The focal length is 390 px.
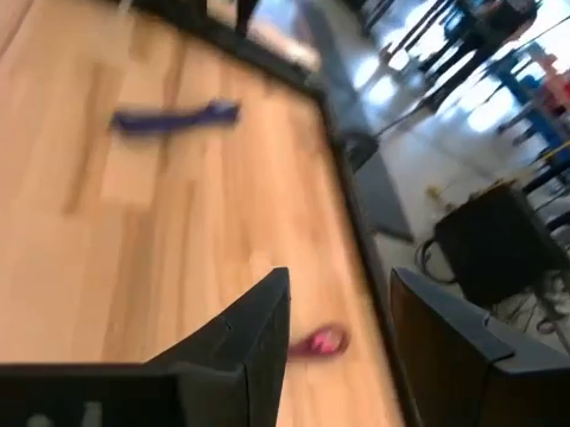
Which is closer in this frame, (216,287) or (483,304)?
(216,287)

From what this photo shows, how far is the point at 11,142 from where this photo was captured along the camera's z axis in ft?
0.989

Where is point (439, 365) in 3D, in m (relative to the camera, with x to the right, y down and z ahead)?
(0.031, 0.030, 0.074)

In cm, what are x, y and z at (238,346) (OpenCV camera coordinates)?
(-0.7, 2.1, 6.2)

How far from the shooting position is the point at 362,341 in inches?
15.53

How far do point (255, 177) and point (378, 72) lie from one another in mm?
3897

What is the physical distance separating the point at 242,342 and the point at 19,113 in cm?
34.4

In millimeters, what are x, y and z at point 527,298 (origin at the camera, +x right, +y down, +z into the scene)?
(1615, 565, 2431)

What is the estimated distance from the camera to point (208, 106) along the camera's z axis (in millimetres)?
452

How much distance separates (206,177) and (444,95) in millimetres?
4538

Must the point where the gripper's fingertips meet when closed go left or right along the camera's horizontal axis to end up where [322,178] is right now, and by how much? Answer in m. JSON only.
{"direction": "right", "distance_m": 0.035}

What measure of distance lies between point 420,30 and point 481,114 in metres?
1.254

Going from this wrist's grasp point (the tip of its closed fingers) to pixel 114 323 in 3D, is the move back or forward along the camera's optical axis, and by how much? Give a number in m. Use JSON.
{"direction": "forward", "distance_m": 0.161}

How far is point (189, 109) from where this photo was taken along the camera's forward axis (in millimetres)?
445

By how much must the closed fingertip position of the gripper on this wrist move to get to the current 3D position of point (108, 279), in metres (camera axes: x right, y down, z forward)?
(-0.144, 0.029, 0.176)

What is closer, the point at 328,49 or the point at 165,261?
the point at 165,261

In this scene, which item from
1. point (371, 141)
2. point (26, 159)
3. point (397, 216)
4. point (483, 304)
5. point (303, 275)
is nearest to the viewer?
point (26, 159)

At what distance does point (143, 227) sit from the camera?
1.064 ft

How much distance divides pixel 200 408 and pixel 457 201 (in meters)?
3.494

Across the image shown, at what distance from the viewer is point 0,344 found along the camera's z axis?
22.8 centimetres

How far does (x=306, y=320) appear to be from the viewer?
0.368 meters

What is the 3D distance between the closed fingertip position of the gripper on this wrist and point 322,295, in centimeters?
29.9

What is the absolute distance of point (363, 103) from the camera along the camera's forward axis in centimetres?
322.1

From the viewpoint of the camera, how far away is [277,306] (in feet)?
0.259

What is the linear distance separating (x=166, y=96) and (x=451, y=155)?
12.621ft

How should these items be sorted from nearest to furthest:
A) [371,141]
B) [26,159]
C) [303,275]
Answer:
1. [26,159]
2. [303,275]
3. [371,141]

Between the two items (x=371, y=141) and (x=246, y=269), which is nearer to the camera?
(x=246, y=269)
